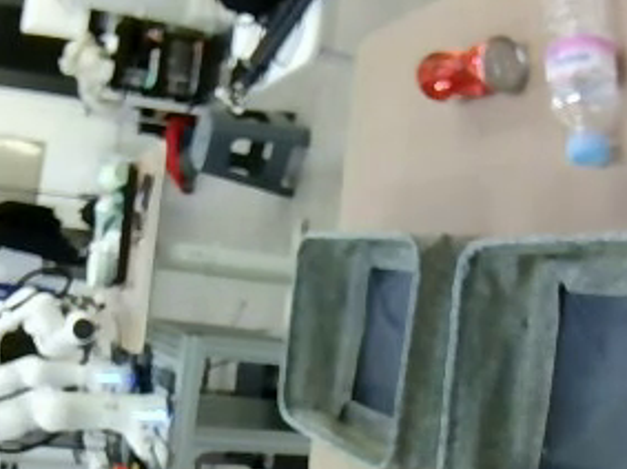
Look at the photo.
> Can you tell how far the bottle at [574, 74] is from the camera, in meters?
0.602
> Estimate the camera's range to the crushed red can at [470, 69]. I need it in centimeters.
72.4
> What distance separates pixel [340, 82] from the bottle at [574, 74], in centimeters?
301.8
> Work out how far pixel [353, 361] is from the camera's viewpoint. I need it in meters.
0.957
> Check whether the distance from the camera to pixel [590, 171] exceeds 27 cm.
yes
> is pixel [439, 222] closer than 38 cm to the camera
no
